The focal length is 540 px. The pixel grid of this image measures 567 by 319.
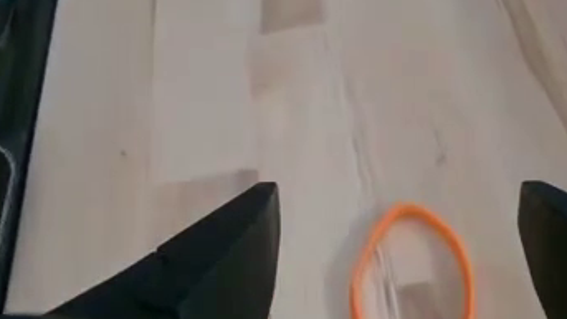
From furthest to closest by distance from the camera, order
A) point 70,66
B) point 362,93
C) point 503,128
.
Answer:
point 70,66, point 362,93, point 503,128

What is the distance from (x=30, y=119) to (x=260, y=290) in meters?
0.195

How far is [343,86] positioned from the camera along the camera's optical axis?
0.230 metres

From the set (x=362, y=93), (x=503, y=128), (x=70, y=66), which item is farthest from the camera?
(x=70, y=66)

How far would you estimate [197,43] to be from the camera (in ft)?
0.841

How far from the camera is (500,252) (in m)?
0.185

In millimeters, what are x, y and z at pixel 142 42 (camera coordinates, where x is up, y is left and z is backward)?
(57, 66, -263)

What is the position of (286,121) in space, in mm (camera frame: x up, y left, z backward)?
(16, -2, -227)

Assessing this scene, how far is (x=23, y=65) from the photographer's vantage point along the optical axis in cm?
26.8

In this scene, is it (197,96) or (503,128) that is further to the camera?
(197,96)

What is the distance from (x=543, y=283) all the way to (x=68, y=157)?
0.657 feet

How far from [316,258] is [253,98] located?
77mm

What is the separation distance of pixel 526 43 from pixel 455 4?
1.54 inches

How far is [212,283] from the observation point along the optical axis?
71 mm

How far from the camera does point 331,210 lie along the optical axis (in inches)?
8.06

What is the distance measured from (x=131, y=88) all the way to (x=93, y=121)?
21 millimetres

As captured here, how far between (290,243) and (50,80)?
14.2 cm

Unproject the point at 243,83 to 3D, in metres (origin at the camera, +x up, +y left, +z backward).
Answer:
(0.034, 0.017, -0.240)

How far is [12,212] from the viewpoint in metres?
0.225

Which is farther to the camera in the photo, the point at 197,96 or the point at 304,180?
the point at 197,96

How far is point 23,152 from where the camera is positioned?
24.1 cm

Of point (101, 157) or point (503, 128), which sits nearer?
point (503, 128)

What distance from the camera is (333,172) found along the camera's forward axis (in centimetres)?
21.2
